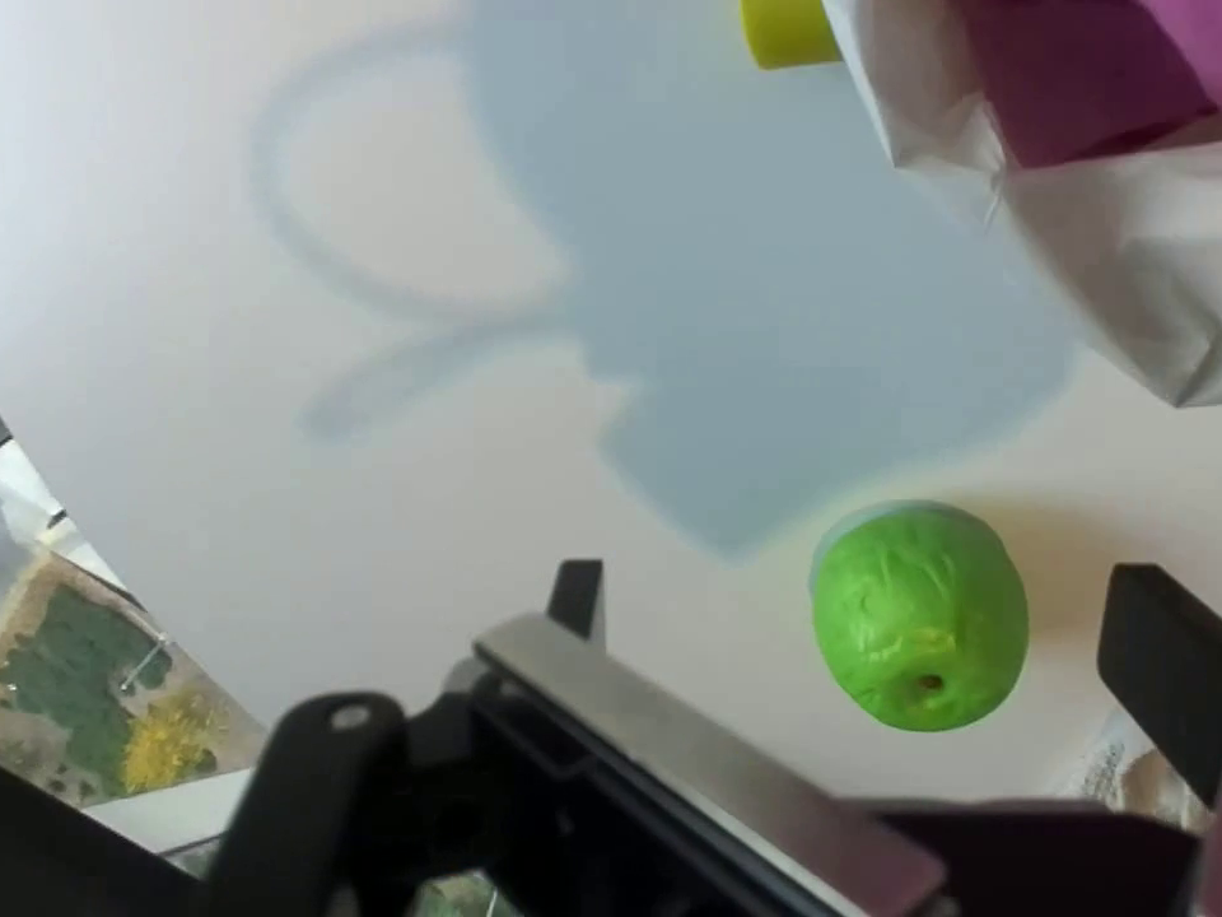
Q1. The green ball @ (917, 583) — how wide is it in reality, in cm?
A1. The green ball @ (917, 583): about 7.7 cm.

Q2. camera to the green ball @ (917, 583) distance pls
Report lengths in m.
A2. Roughly 0.330 m.

